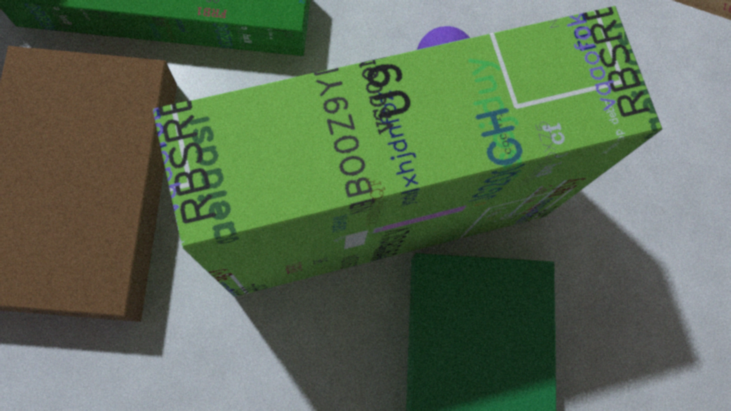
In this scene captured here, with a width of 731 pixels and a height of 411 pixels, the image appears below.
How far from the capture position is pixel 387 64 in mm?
304

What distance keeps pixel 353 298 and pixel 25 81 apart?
0.239 metres

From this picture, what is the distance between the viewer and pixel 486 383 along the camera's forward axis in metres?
0.415

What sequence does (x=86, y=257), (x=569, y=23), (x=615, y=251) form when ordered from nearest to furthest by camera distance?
(x=569, y=23)
(x=86, y=257)
(x=615, y=251)

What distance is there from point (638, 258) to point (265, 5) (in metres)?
0.292

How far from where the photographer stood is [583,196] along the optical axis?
1.548ft

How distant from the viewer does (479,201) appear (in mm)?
351

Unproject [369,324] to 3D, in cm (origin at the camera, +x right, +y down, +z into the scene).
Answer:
(0.3, 7.5, 44.3)

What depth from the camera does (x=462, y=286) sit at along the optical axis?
0.428 metres

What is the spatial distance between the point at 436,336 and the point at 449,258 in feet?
0.157

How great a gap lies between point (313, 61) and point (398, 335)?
0.192 metres

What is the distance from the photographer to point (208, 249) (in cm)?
29.4

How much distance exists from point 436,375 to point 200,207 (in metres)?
0.195

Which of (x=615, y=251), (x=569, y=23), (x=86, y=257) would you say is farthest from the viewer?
(x=615, y=251)

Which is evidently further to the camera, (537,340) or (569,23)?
(537,340)

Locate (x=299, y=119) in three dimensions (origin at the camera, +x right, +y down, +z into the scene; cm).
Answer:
(-2.7, -3.6, 29.6)

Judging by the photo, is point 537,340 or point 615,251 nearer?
point 537,340

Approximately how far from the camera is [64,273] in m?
0.403

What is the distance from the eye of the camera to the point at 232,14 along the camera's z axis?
45.0 centimetres

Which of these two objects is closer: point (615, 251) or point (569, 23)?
point (569, 23)

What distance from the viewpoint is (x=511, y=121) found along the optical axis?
0.987ft

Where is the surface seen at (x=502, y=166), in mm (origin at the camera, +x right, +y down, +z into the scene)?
(57, -16, 296)

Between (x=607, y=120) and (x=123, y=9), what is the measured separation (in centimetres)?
30.5
